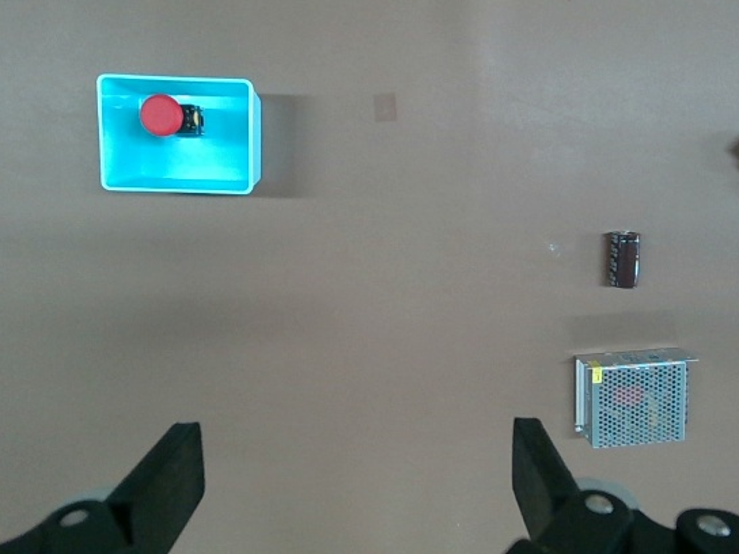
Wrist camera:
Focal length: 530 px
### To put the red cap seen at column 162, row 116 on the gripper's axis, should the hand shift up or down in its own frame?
up

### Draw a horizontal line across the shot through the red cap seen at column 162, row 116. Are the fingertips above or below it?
below

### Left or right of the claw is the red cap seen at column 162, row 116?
left

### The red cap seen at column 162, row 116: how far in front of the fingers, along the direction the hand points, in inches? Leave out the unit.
13.3

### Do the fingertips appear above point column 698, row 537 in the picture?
yes

